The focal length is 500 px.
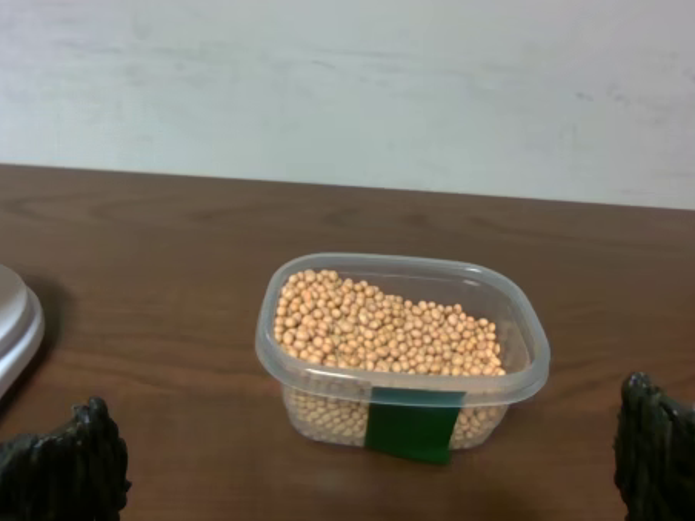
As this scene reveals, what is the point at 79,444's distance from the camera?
8.2 centimetres

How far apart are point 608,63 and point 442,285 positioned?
38.3 cm

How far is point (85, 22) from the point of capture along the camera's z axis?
517 mm

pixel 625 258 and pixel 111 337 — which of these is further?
pixel 625 258

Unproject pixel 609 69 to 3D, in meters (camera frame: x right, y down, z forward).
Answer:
(0.288, -0.210, 0.542)

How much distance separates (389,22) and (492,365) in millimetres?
388

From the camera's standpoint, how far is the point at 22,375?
0.320 metres

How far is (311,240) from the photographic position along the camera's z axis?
1.632ft

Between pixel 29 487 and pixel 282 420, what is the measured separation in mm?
244

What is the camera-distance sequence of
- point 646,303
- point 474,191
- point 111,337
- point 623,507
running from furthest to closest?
1. point 474,191
2. point 646,303
3. point 111,337
4. point 623,507

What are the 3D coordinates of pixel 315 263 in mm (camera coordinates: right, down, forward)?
(-20, 2, 323)

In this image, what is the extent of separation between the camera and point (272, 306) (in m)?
0.281

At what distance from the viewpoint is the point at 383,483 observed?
27.3 centimetres

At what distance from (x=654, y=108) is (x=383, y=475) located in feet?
1.730

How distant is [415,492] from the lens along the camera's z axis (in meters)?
0.270

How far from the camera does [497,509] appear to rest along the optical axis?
0.264 m

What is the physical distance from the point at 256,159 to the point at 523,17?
33.0cm

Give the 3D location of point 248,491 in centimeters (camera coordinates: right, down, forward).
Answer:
(-5.2, 12.2, 26.3)

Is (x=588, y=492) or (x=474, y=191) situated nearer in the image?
(x=588, y=492)

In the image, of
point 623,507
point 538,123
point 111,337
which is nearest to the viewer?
point 623,507

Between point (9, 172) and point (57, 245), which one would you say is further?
point (9, 172)

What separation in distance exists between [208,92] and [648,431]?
55.7 cm

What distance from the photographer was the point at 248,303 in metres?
0.403
